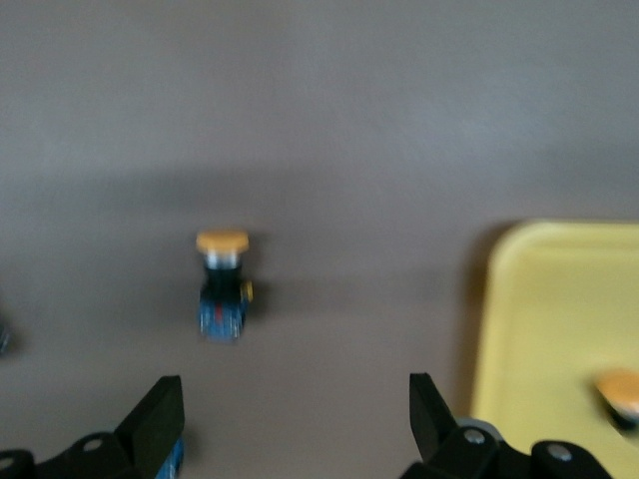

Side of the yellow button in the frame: right.
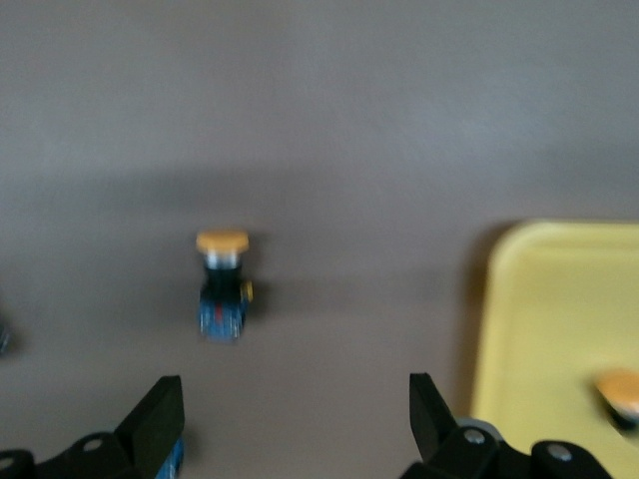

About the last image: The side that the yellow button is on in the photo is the right.
